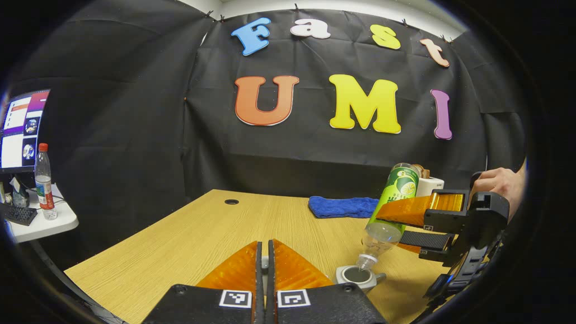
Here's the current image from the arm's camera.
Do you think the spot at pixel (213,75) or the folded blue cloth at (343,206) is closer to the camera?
The folded blue cloth at (343,206)
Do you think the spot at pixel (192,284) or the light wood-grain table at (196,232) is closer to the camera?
The spot at pixel (192,284)
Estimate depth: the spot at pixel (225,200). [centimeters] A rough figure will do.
Approx. 60 centimeters
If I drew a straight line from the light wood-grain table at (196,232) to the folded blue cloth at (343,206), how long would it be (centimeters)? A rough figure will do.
Approx. 46 centimeters
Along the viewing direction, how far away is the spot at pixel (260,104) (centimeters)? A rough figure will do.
Approx. 77 centimeters
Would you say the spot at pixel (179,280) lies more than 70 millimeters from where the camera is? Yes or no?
Yes
